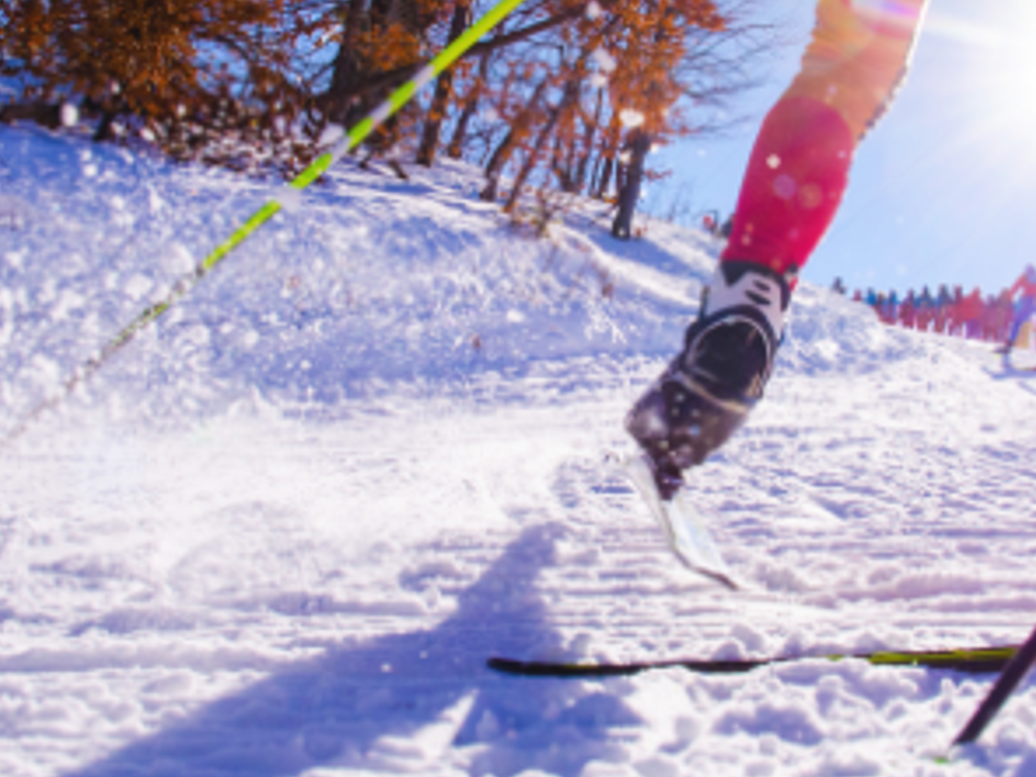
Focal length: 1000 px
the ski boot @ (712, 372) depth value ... 98.3 cm
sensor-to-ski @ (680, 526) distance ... 101.2 cm
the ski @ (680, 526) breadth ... 4.0 cm
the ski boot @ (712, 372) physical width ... 9.0 cm
